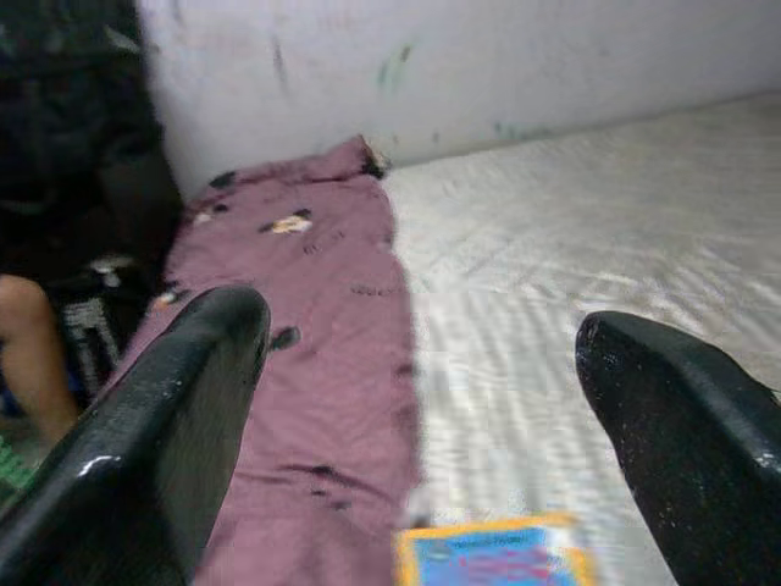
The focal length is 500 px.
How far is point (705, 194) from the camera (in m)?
0.98
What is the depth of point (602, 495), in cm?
48.0
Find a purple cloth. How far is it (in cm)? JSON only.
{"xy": [326, 470], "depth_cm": 53.0}
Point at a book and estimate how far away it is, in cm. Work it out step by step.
Location: (532, 549)
Endpoints: (398, 549), (583, 549)
Span in pixels = 583 − 398 = 185 px
True span ≈ 16.4 cm
Distance = focal length × true span ÷ span in pixels = 500 × 16.4 ÷ 185 = 44.3 cm
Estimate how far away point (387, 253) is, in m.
0.95
